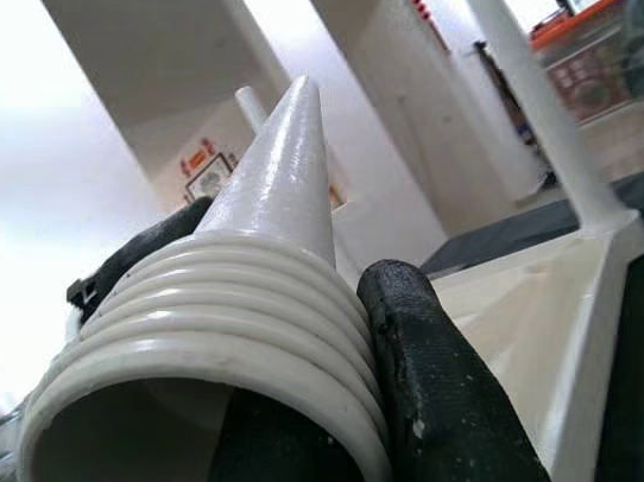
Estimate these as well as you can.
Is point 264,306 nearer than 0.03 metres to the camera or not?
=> nope
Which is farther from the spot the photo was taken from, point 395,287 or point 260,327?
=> point 395,287
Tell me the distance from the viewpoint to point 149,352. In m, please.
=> 0.055 metres
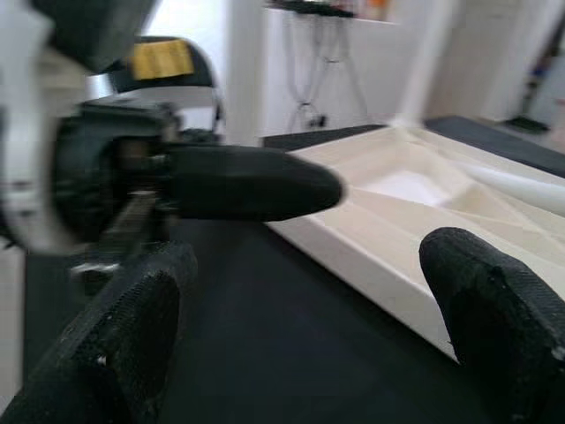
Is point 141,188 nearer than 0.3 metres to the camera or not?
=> yep
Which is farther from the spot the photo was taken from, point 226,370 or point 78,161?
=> point 226,370
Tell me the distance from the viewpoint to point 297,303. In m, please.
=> 0.285 metres
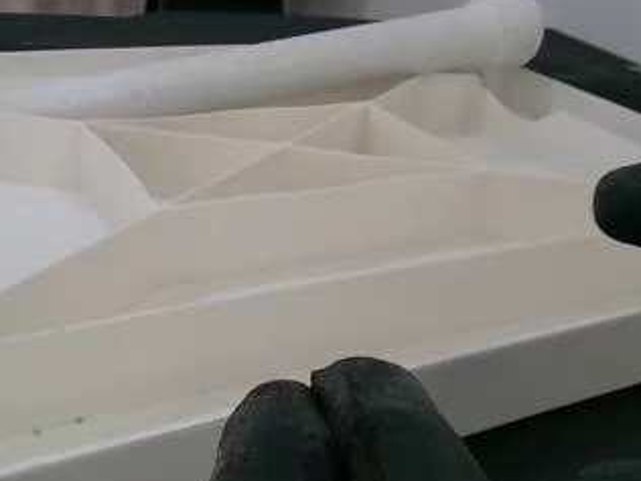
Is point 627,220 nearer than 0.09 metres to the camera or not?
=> nope
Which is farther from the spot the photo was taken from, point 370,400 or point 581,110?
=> point 581,110
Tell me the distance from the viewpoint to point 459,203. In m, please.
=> 0.380 metres
